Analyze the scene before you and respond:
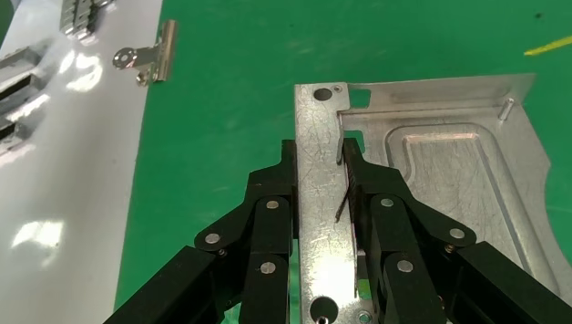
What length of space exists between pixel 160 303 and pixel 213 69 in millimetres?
273

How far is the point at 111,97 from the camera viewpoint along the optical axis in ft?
1.78

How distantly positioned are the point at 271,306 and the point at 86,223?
441mm

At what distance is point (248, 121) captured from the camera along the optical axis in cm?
30.3

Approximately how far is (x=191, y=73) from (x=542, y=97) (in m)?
0.27

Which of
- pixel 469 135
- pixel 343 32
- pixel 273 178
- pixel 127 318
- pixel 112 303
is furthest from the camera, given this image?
pixel 112 303

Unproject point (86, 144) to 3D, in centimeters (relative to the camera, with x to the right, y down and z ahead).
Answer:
(-26.2, -2.3, 52.2)

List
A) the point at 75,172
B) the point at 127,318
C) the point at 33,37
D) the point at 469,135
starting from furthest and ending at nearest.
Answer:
the point at 33,37 → the point at 75,172 → the point at 469,135 → the point at 127,318

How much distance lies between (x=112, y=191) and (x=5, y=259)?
163 millimetres

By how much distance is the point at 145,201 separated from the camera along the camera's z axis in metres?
0.31

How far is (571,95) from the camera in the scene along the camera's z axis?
0.736ft

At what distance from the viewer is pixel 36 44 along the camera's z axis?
26.71 inches

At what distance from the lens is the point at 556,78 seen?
231 mm

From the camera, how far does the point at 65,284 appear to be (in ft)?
1.44

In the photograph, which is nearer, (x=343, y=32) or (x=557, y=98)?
(x=557, y=98)

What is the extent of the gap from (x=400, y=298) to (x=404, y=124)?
5.23 inches

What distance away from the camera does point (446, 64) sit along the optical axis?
0.26m

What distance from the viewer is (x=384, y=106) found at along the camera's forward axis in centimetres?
20.6

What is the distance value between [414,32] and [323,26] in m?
0.07

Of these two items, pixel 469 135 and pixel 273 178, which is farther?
pixel 469 135

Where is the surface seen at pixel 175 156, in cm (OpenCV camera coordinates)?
(-8.7, -0.5, 31.5)

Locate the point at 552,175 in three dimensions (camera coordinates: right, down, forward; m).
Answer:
(0.144, 0.007, 0.211)

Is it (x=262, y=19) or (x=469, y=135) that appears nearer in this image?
(x=469, y=135)
